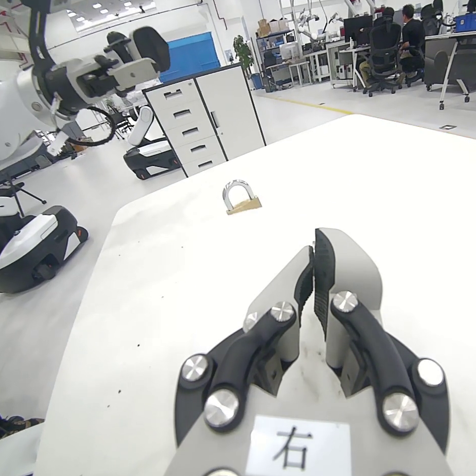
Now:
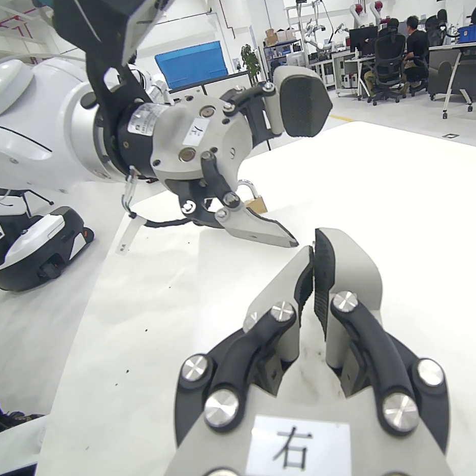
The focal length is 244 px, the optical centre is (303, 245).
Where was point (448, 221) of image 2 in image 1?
[457, 222]
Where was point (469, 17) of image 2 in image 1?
[465, 6]
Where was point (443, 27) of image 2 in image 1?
[439, 16]
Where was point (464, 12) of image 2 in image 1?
[459, 1]
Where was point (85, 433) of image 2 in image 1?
[77, 460]
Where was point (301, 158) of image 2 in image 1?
[298, 154]
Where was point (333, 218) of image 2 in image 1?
[334, 220]
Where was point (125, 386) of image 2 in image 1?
[117, 409]
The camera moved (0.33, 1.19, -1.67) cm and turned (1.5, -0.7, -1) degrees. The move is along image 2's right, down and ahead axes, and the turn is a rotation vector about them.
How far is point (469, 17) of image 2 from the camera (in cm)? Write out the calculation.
In image 1: (465, 6)
Lens distortion: too large to triangulate
Depth ≈ 299.3 cm
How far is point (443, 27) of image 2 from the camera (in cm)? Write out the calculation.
In image 1: (439, 16)
Lens distortion: too large to triangulate
Depth ≈ 341.1 cm
